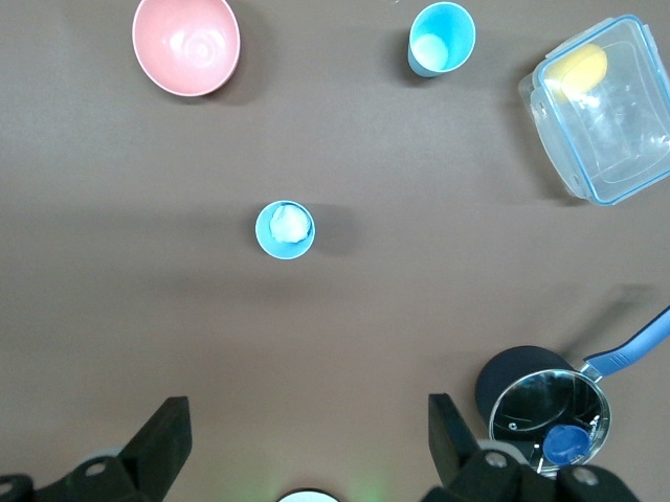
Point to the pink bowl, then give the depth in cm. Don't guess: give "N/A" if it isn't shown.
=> (187, 44), 54.2 cm
